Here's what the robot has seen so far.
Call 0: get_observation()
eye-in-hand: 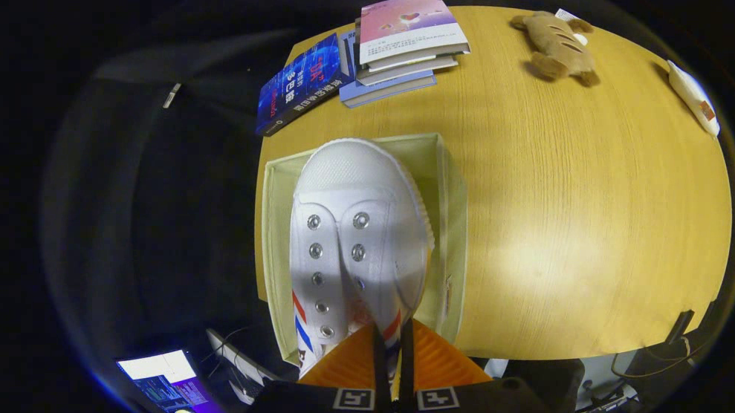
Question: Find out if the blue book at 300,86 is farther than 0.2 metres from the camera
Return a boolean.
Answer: True

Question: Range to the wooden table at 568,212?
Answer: Around 0.247 metres.

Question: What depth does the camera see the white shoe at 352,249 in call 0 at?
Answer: Around 0.116 metres.

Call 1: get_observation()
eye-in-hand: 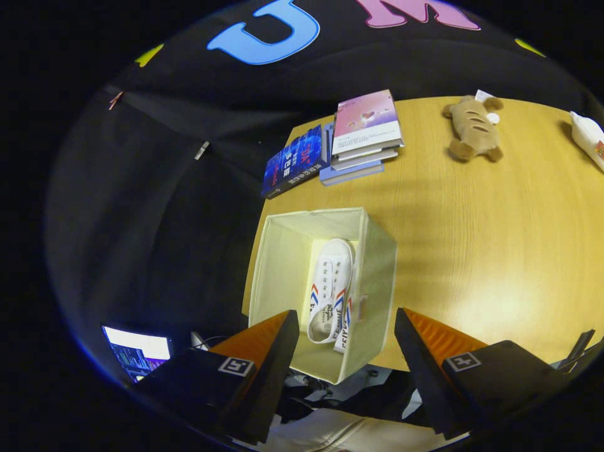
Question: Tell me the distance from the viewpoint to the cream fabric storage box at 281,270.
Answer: Around 0.410 metres.

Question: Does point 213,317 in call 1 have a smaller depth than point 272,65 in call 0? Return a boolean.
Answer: False

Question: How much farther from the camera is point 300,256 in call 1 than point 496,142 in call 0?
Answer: 0.150 metres.

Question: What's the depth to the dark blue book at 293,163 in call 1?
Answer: Around 0.580 metres.

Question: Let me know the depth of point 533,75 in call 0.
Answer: Around 0.270 metres.

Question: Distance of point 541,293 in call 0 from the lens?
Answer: Around 0.257 metres.

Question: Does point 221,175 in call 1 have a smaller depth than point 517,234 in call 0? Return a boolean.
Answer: False

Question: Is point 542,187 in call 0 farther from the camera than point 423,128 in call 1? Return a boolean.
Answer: False

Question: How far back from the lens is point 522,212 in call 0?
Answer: Around 0.282 metres.

